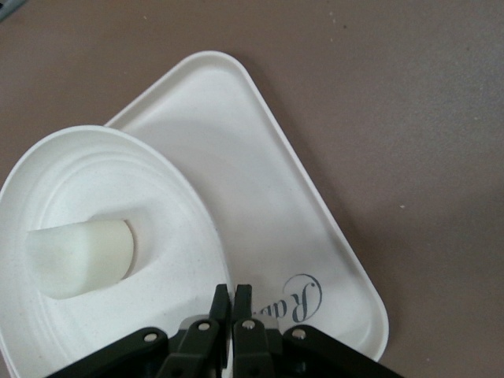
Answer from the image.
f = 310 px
If you stood behind the camera looking the way it points, which hand would be on the side of the bun: left or right?
left
Which way should a virtual pan shift the view, right or left, so that the plate at (79,173) drifts toward the centre?
left
